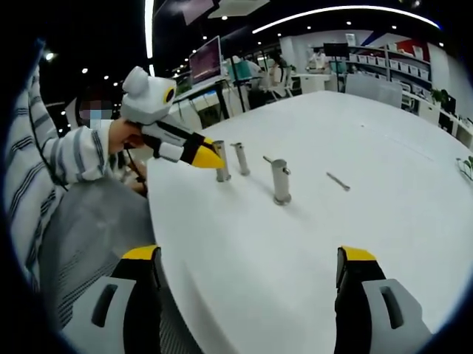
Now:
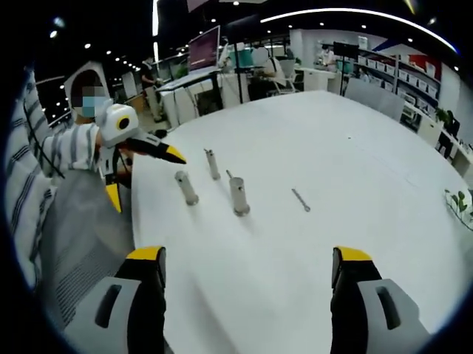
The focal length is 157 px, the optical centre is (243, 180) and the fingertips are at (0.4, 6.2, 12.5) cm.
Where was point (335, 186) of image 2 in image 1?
[364, 166]
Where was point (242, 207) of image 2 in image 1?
[283, 196]
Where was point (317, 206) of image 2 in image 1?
[355, 185]
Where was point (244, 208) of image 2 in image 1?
[285, 197]
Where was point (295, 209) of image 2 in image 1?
[335, 191]
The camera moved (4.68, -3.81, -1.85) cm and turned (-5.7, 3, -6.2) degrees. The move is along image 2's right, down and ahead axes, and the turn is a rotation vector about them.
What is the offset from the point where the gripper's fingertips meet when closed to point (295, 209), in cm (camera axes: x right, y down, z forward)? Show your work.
In image 1: (335, 191)
Lens distortion: too large to triangulate
Depth ~ 24.1 cm
Right of the camera ~ 8.4 cm
Down from the camera ~ 4.7 cm
Offset = (right, down, depth) - fingertips = (8.4, 4.7, 24.1) - (0.4, 6.2, 12.5) = (8.0, -1.5, 11.6) cm
Would the fingertips close on that exact spot? no
